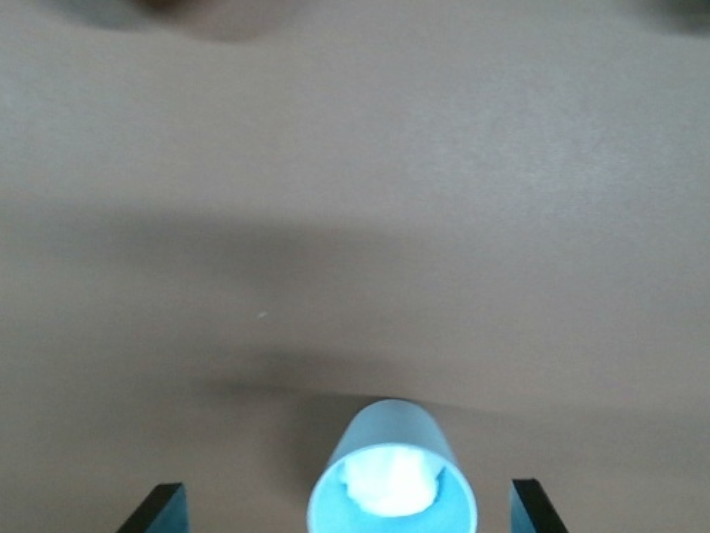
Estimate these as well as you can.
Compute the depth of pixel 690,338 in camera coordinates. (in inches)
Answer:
11.7
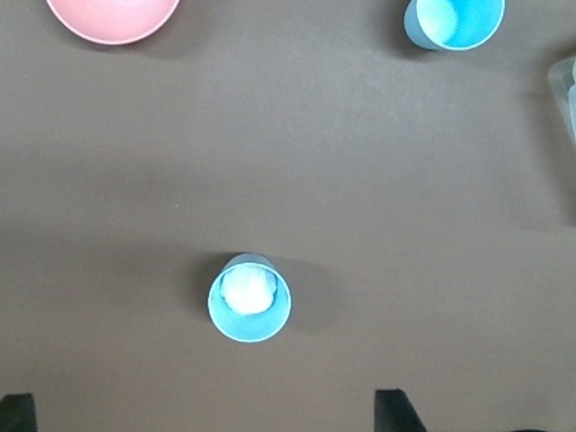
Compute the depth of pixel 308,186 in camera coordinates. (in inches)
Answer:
23.4
